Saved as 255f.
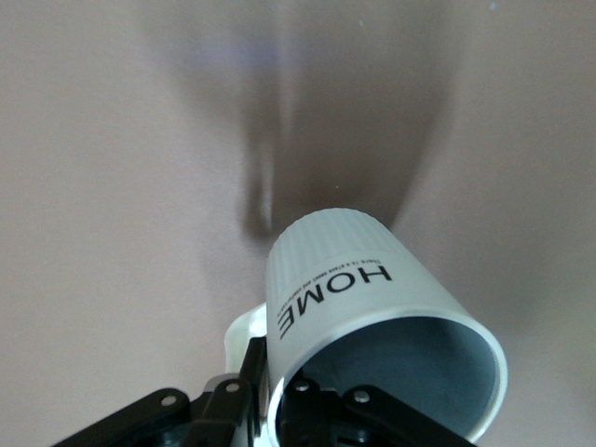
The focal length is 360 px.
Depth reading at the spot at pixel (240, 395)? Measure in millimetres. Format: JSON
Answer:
{"estimate_mm": 112}
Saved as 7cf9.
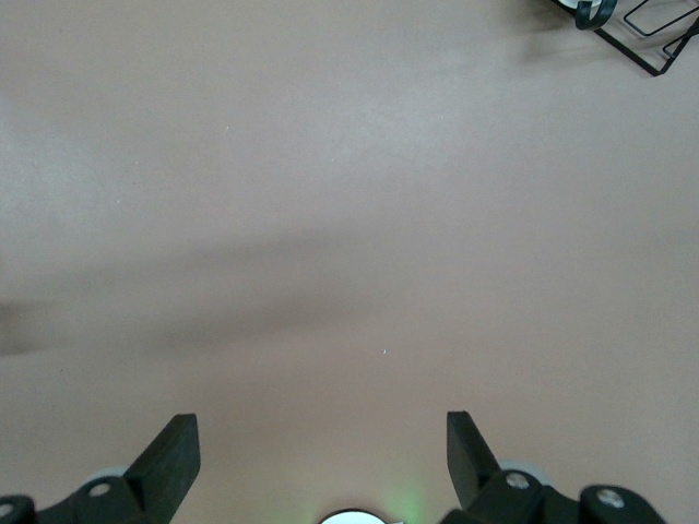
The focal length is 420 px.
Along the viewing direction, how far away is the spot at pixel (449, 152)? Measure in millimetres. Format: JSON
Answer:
{"estimate_mm": 602}
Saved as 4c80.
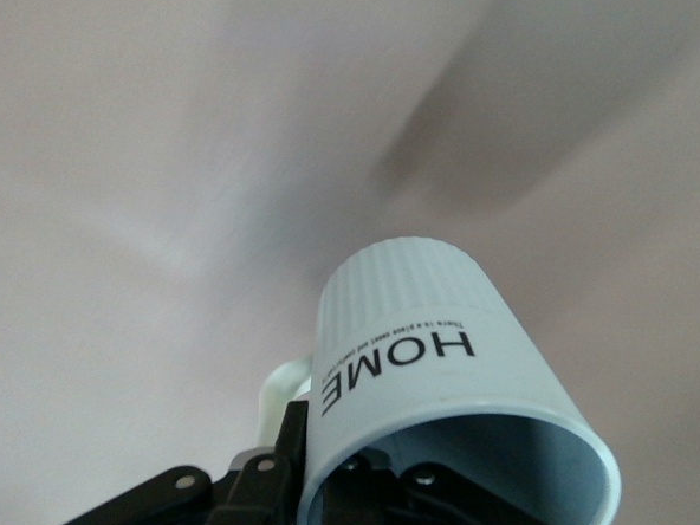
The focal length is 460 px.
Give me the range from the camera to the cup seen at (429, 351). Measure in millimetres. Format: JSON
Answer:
{"estimate_mm": 120}
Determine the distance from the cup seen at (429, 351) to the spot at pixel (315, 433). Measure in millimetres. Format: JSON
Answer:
{"estimate_mm": 38}
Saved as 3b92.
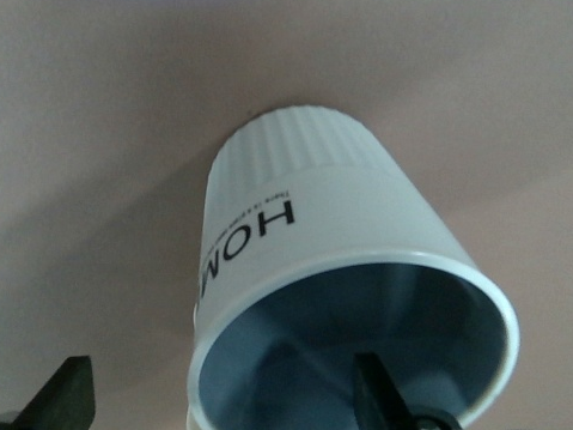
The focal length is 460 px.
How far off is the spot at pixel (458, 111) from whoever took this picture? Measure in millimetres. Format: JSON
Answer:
{"estimate_mm": 193}
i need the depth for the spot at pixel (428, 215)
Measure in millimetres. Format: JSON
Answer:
{"estimate_mm": 132}
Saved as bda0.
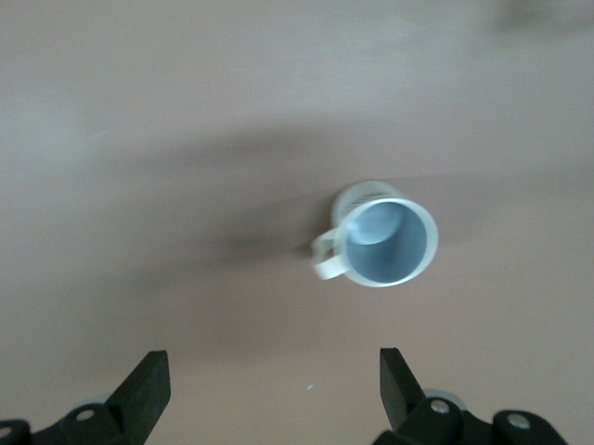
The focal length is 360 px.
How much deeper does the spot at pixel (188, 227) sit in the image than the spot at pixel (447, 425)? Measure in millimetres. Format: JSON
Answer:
{"estimate_mm": 320}
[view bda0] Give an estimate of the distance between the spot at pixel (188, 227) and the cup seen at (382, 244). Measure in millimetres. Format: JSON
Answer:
{"estimate_mm": 222}
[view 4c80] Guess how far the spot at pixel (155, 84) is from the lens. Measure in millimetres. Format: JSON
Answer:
{"estimate_mm": 231}
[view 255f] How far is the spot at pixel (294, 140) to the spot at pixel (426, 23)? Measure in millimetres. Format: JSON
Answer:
{"estimate_mm": 81}
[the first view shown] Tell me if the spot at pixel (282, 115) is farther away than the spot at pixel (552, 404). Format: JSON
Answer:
{"estimate": false}
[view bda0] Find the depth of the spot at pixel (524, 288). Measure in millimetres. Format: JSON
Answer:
{"estimate_mm": 425}
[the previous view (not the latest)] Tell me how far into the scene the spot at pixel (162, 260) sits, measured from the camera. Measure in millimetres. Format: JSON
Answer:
{"estimate_mm": 214}
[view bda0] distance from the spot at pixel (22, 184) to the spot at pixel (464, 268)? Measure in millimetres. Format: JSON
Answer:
{"estimate_mm": 519}
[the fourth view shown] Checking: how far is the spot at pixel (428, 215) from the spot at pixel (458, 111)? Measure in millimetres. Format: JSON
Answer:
{"estimate_mm": 80}
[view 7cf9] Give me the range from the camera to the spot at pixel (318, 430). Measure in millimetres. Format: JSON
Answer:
{"estimate_mm": 687}
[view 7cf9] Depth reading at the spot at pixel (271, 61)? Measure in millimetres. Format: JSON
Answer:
{"estimate_mm": 569}
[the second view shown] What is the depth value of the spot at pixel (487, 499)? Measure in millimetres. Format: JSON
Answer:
{"estimate_mm": 98}
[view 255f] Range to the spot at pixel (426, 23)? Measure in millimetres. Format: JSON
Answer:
{"estimate_mm": 164}
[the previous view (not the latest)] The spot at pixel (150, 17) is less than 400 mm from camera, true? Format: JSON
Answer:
{"estimate": true}
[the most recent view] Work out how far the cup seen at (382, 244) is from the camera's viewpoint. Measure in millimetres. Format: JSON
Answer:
{"estimate_mm": 401}
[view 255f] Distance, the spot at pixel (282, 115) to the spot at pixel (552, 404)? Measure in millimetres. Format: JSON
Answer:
{"estimate_mm": 344}
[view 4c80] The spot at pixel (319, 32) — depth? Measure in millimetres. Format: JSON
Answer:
{"estimate_mm": 211}
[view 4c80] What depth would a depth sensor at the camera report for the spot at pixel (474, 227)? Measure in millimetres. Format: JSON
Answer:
{"estimate_mm": 264}
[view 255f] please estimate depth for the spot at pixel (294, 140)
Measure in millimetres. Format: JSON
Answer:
{"estimate_mm": 189}
